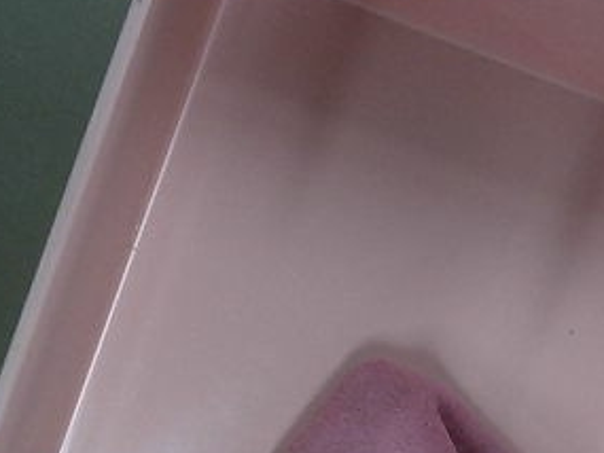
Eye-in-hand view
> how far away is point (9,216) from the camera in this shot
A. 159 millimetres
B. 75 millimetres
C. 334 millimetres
C. 334 millimetres
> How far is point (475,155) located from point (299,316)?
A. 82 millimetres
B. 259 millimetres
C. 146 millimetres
A. 82 millimetres
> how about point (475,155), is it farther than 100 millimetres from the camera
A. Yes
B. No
A. Yes
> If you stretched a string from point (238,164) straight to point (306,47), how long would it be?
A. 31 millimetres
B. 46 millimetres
B. 46 millimetres
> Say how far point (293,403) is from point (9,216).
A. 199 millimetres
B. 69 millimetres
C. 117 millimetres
C. 117 millimetres
